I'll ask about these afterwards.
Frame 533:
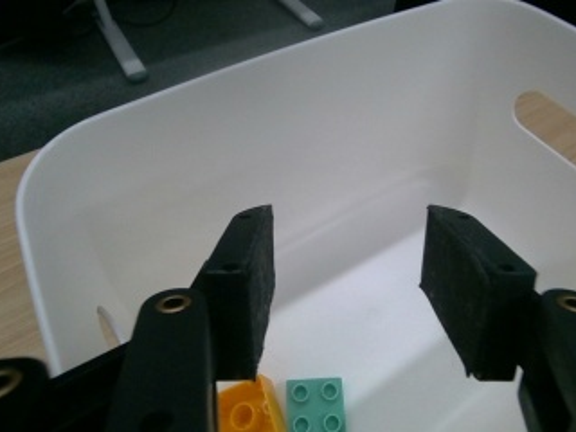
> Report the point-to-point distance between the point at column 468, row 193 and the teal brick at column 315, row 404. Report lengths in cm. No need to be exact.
19
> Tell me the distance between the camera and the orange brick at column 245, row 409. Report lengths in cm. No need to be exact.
19
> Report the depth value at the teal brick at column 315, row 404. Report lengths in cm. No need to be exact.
21
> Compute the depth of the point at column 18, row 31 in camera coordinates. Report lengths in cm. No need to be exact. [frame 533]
152
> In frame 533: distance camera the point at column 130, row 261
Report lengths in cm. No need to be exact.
20
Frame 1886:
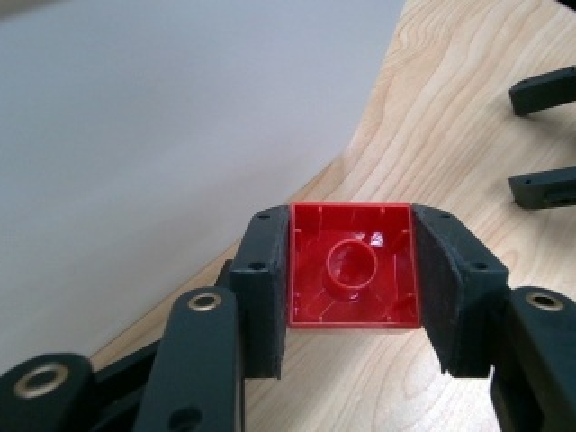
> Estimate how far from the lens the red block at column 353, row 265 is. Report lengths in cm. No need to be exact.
11
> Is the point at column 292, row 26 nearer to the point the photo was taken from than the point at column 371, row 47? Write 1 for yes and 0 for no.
1
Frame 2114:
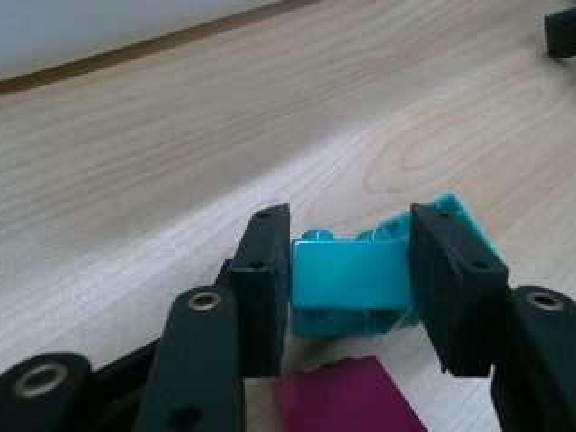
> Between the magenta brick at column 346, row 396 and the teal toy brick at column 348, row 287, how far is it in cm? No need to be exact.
3
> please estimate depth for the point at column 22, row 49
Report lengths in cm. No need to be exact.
14
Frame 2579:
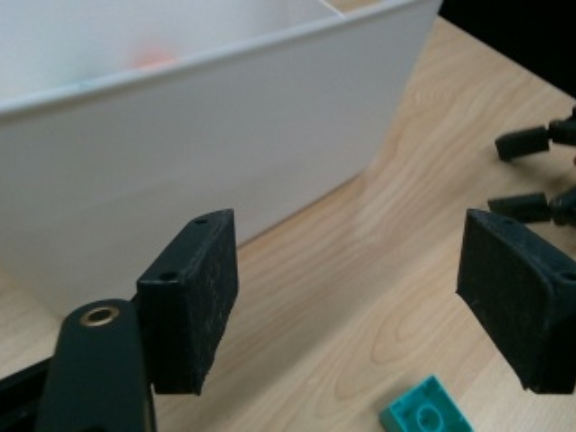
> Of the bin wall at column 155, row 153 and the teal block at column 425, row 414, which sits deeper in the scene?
teal block
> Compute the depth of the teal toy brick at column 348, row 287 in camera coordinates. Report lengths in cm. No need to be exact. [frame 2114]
9
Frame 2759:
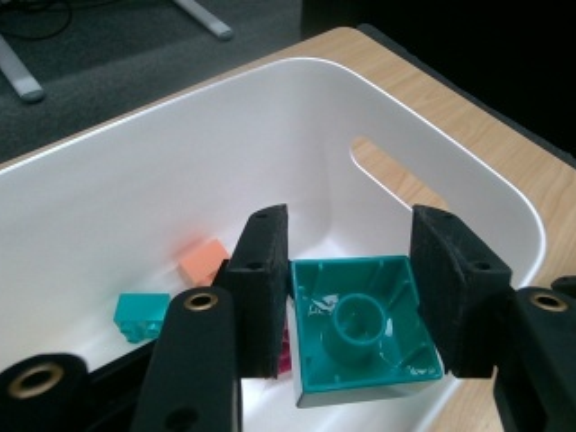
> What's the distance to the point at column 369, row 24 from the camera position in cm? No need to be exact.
109
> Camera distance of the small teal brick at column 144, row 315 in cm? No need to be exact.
25
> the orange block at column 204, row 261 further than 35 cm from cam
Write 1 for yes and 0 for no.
0
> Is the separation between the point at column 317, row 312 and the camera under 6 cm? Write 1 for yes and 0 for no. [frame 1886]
0
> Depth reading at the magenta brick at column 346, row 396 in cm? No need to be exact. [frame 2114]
10
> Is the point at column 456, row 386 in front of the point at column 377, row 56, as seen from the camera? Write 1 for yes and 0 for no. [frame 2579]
0
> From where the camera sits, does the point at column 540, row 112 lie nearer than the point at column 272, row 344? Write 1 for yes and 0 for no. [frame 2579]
0
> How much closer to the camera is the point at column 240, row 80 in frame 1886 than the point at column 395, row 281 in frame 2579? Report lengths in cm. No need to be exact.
16
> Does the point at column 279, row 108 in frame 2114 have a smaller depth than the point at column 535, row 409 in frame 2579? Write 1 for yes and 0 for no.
1
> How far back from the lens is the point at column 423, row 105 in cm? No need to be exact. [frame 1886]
26
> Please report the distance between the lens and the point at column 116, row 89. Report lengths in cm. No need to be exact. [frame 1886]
7
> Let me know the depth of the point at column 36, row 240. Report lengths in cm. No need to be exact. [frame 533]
12
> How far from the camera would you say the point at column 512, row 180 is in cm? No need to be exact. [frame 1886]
21
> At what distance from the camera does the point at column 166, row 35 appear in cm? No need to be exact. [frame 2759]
166
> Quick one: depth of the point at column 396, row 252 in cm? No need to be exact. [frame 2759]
28
